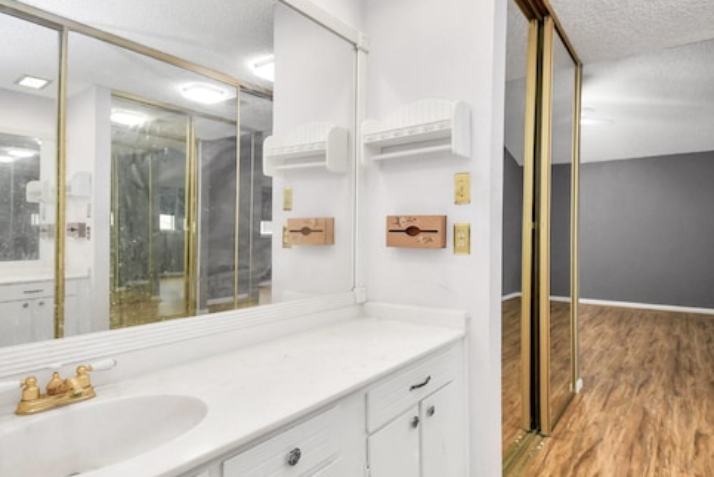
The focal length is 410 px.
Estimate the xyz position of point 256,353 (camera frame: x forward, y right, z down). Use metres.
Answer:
(1.51, -0.35, 0.41)

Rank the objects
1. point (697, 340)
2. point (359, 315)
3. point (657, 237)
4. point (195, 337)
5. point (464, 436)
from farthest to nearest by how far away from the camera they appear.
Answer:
1. point (657, 237)
2. point (697, 340)
3. point (359, 315)
4. point (464, 436)
5. point (195, 337)

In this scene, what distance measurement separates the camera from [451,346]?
1.66 metres

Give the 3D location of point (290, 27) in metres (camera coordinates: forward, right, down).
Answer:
(1.78, -0.27, -0.89)

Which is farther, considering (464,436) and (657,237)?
(657,237)

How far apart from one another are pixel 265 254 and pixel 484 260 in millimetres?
914

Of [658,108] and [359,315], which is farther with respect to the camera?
[658,108]

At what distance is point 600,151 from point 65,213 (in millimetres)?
6901

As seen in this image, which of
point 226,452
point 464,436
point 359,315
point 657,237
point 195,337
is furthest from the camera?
point 657,237

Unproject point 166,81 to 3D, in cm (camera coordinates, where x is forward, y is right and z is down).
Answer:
(143, -63, -52)

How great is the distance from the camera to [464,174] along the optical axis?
5.73ft

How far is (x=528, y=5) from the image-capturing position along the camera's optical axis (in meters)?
2.29

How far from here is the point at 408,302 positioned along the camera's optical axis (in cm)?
194

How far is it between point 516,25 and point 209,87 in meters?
2.01

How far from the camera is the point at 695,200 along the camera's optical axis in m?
5.74

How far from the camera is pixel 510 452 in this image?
7.38ft

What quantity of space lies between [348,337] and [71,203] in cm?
103

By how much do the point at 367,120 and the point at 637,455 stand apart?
2.35 m

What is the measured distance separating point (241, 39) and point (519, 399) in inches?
110

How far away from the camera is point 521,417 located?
100 inches

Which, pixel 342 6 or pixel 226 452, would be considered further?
pixel 342 6

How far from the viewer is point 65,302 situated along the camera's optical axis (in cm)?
121

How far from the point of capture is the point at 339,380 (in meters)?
1.20
